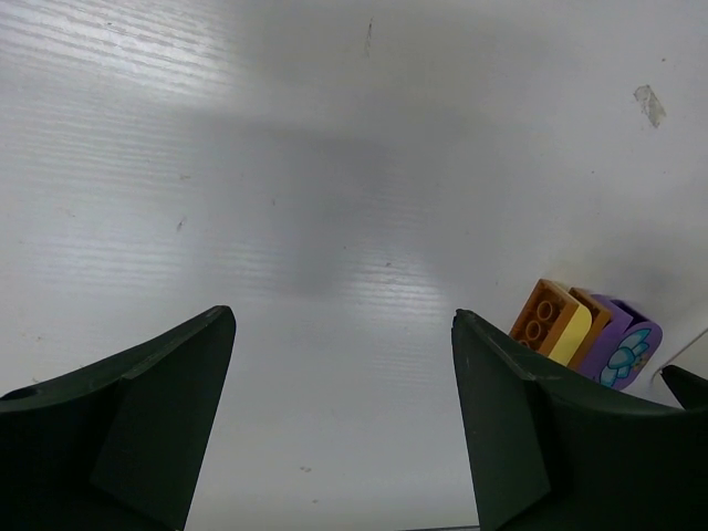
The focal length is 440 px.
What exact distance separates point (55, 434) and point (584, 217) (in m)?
0.296

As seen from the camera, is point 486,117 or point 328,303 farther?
point 328,303

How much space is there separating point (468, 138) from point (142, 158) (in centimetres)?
17.1

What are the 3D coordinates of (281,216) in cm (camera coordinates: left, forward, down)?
(4.0, 23.8, -2.9)

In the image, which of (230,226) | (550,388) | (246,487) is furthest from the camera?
(246,487)

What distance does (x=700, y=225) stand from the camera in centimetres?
30.3

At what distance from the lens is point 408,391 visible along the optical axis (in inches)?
12.46

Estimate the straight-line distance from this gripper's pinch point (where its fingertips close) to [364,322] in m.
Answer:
0.134

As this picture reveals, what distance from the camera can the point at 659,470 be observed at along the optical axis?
0.160 feet

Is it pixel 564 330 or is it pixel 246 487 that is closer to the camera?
pixel 564 330

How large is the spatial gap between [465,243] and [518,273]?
1.91 inches

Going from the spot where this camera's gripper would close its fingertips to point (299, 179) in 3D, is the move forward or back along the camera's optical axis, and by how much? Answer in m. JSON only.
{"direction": "forward", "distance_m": 0.082}

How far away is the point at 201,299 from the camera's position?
9.86 inches

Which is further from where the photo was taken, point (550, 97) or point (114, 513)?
point (550, 97)

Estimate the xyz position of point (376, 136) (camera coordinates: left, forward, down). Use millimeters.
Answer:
(-12, 229, -70)

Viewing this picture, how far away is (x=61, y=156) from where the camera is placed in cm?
20.3

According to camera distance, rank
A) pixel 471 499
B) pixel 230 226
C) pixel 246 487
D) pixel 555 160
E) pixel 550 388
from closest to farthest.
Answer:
pixel 550 388
pixel 230 226
pixel 555 160
pixel 246 487
pixel 471 499

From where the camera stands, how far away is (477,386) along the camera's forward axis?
0.371ft

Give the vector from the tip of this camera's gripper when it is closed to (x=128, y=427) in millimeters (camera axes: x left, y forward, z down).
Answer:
(38, -66, 14)

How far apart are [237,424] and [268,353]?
6.3 cm

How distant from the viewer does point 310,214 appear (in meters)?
0.241

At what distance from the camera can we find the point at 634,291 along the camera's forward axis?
1.046 ft

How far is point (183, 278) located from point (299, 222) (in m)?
0.072

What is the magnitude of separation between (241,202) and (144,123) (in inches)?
2.30

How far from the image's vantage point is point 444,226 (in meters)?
0.262

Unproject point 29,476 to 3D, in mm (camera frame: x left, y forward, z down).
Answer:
(46, 61, 29)

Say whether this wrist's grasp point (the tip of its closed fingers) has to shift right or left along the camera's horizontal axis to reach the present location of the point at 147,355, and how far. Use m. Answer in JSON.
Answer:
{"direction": "left", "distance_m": 0.041}
